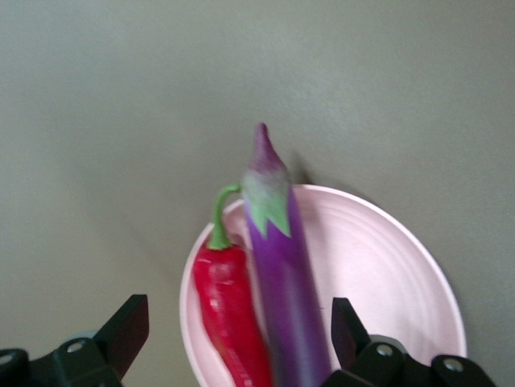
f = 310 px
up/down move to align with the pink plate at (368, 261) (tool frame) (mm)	13 up
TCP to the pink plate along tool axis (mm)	54
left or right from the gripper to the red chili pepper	left
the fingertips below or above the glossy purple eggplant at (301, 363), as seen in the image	above
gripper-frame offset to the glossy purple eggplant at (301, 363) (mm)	35 to the right, then 40 down, then 20 forward
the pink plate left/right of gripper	right
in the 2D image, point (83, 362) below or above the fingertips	below
